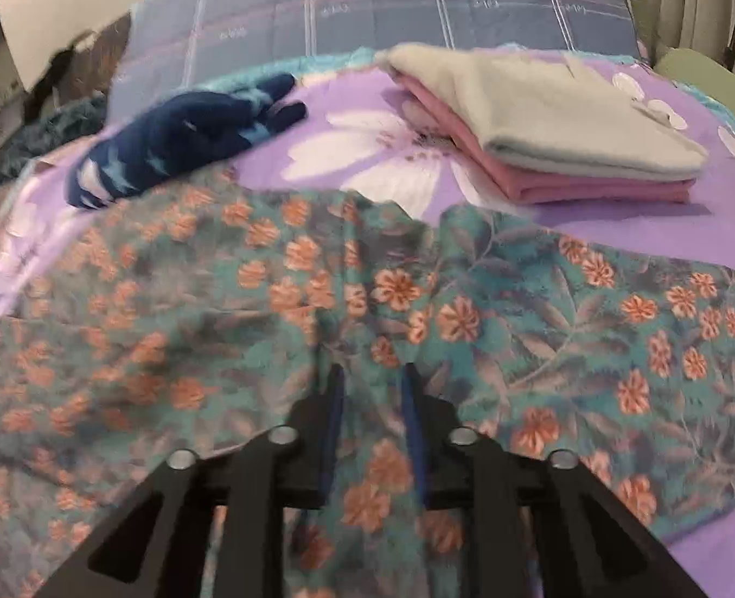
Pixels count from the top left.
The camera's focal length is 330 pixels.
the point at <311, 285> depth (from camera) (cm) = 15
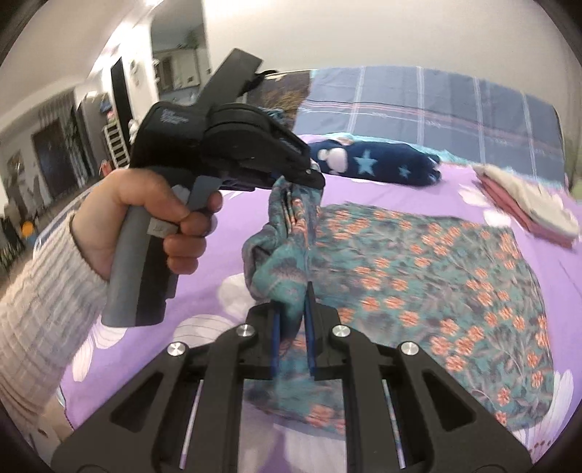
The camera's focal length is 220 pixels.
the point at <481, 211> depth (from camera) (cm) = 28
